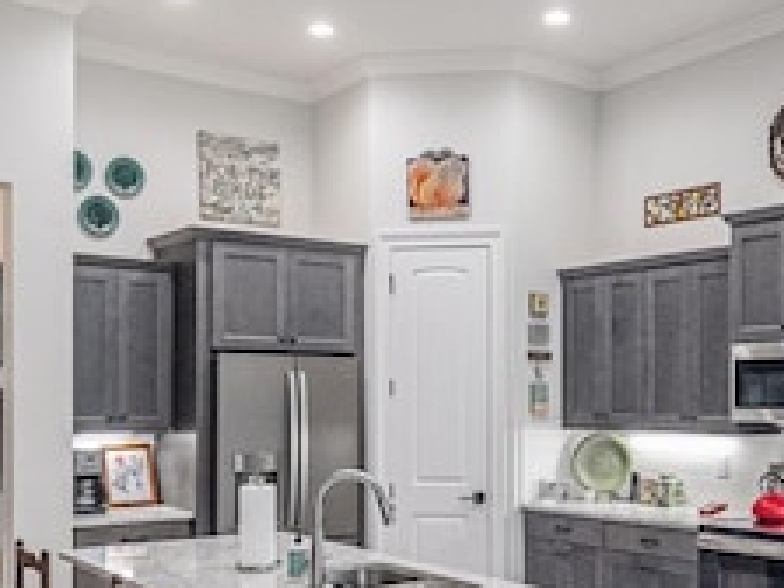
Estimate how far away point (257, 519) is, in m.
3.658
